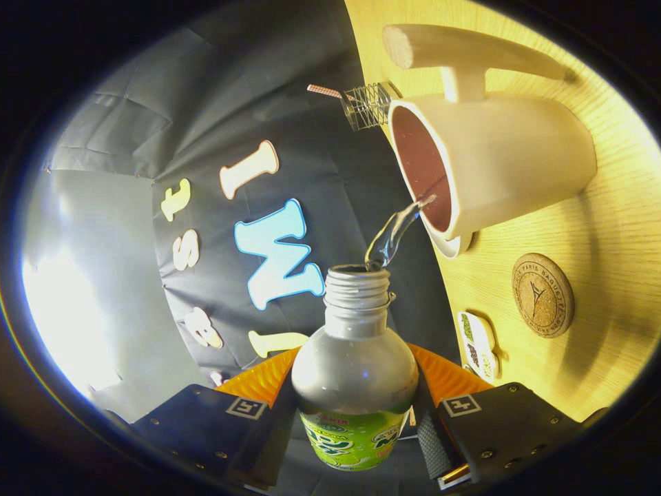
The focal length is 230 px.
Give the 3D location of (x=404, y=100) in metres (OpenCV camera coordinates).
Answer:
(0.030, -0.075, 0.075)

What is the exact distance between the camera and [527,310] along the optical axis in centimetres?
16.8

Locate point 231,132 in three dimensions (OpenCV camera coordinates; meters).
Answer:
(-0.472, -0.609, 0.844)

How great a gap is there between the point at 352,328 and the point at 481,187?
3.45 inches

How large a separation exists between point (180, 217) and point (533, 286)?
1.318m

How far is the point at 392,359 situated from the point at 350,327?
0.027m

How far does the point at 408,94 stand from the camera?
273mm

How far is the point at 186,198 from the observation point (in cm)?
97.5

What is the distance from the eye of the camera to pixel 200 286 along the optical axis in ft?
2.925

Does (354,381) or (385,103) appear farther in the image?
(385,103)

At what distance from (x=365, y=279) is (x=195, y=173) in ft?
4.026

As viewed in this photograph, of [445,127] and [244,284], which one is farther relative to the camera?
[244,284]

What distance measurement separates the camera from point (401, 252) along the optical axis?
60.7 cm

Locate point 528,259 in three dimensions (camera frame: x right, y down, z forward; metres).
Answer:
(0.191, 0.010, 0.157)

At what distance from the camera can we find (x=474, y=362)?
0.322m

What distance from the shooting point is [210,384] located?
88.9cm

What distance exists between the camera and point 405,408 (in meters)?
0.083

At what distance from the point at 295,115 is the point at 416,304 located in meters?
0.927

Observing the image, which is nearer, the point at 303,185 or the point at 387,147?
the point at 387,147

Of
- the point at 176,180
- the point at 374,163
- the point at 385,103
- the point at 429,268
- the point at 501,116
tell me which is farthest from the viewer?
the point at 176,180

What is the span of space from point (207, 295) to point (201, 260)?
18.1 cm

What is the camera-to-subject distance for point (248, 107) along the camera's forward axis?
760 mm

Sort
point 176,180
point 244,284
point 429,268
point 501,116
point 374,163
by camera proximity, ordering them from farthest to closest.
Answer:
point 176,180 > point 244,284 > point 374,163 > point 429,268 > point 501,116
